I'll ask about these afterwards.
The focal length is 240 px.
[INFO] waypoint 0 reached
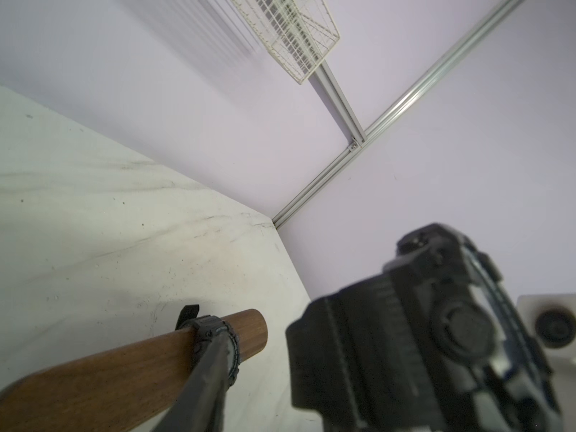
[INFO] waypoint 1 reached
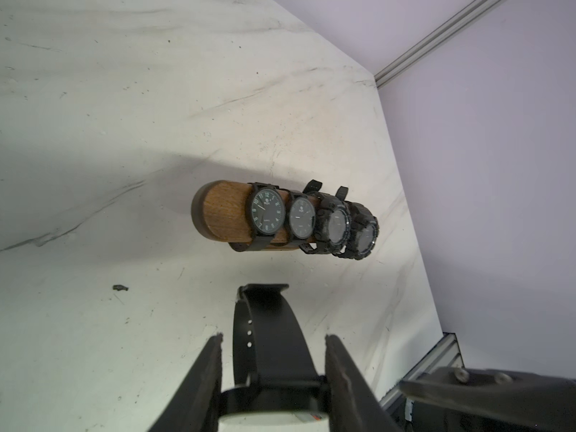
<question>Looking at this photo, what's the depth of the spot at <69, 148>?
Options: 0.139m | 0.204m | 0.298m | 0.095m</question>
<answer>0.204m</answer>
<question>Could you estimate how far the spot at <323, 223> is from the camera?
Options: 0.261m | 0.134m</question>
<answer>0.261m</answer>
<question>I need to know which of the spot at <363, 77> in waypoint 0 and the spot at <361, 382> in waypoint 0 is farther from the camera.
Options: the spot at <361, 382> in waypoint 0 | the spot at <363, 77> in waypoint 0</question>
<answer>the spot at <363, 77> in waypoint 0</answer>
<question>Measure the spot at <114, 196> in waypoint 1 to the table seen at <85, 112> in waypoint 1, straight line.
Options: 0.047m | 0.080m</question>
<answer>0.080m</answer>
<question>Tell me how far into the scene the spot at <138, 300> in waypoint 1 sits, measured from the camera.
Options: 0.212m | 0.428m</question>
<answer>0.212m</answer>
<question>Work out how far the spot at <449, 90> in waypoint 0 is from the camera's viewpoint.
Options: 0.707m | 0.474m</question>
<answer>0.707m</answer>
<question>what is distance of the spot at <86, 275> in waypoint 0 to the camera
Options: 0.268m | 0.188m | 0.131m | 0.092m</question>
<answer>0.268m</answer>
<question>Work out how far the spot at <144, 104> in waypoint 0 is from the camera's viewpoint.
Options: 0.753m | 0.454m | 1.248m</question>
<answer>0.454m</answer>
